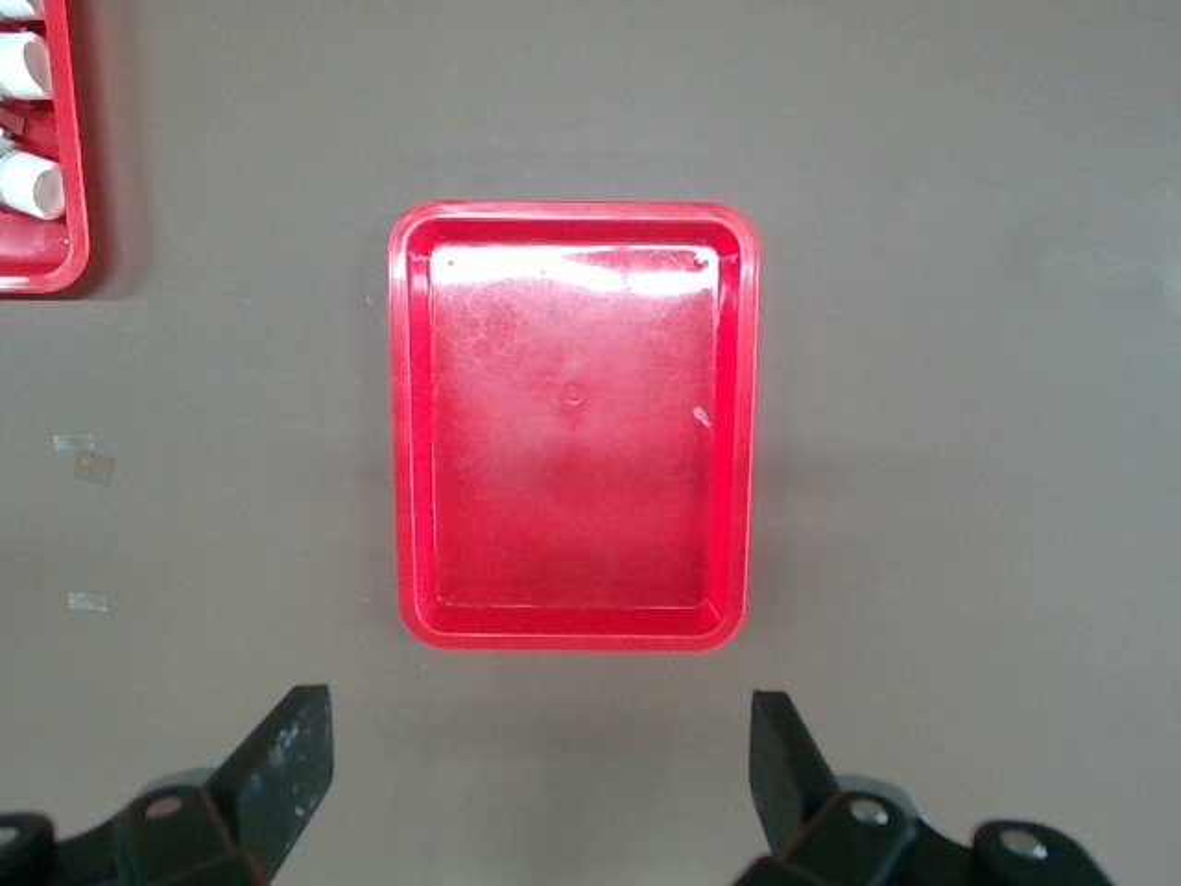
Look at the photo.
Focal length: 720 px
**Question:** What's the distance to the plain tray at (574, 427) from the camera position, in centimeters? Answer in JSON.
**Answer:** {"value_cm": 55.2}

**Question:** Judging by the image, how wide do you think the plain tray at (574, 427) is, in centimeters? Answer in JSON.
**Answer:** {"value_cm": 26.6}

